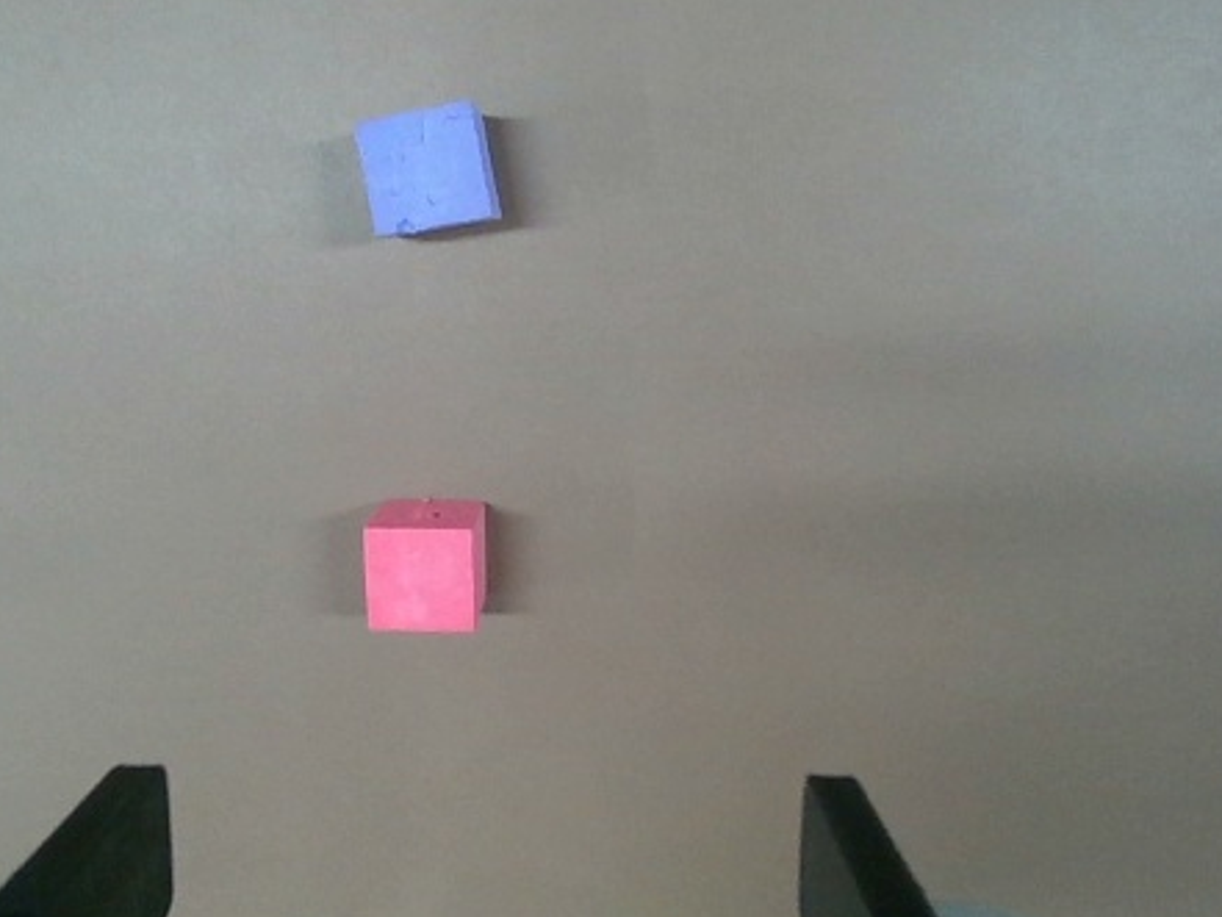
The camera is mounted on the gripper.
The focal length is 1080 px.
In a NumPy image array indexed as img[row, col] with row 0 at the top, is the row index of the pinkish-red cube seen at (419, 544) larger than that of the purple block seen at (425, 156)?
yes
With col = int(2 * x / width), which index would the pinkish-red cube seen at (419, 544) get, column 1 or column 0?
column 0
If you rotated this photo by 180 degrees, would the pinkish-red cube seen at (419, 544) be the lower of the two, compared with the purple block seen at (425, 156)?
no
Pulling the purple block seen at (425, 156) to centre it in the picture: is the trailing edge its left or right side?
left
